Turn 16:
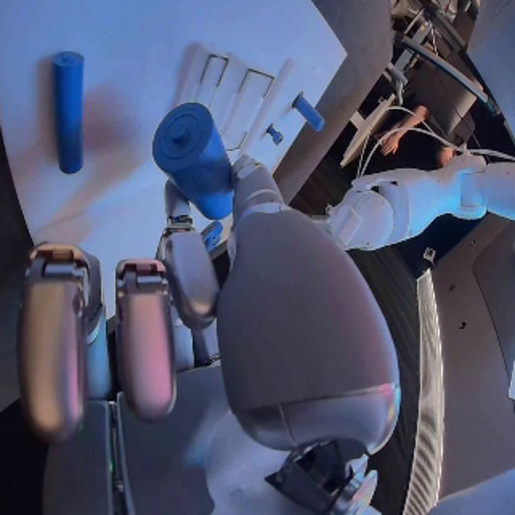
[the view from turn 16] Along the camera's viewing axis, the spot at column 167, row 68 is 102 millimetres out.
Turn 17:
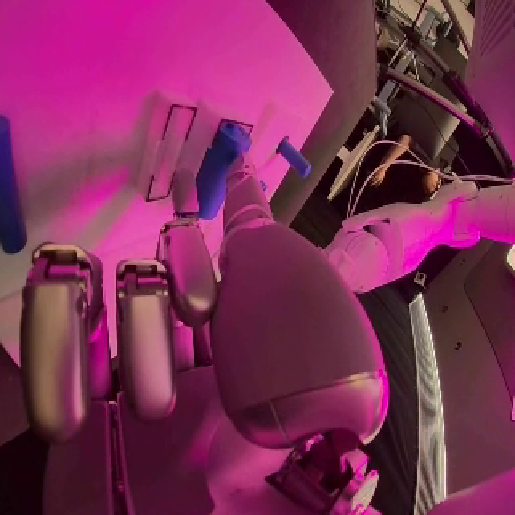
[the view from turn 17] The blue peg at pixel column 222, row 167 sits 136 millimetres from the camera.
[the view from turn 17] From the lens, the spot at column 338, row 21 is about 170 millimetres away.
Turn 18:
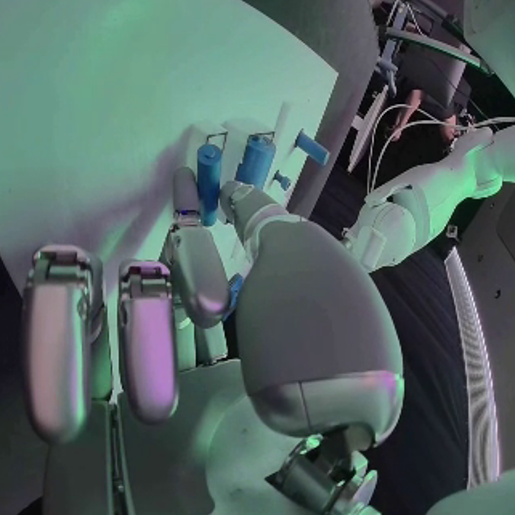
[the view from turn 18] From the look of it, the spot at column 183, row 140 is 116 millimetres from the camera.
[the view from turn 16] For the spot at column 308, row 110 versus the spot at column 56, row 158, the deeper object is the spot at column 308, row 110.
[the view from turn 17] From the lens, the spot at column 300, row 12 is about 127 millimetres away.
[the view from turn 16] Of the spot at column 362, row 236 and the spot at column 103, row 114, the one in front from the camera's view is the spot at column 103, row 114.
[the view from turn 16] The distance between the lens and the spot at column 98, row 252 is 171 millimetres.
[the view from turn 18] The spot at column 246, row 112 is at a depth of 151 millimetres.
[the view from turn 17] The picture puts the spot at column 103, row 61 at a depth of 59 millimetres.
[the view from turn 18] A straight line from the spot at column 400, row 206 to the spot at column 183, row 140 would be 378 millimetres long.
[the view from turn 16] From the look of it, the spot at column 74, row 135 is 72 millimetres from the camera.
